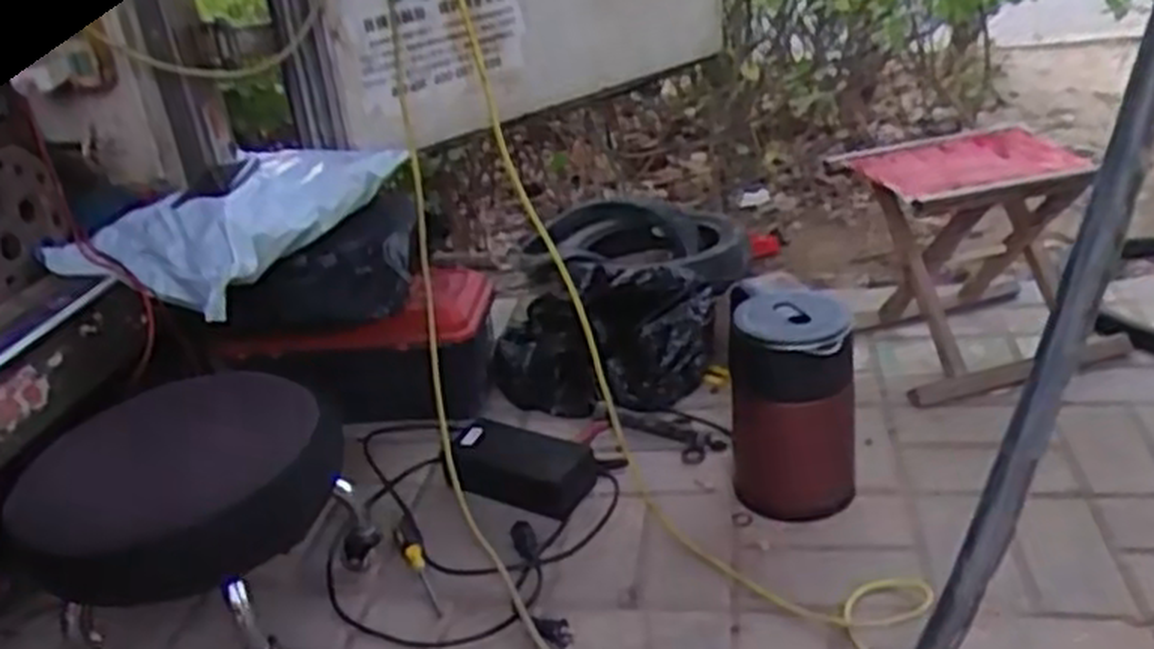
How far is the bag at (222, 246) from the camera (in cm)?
130.7
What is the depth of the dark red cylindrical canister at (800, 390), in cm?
115.9
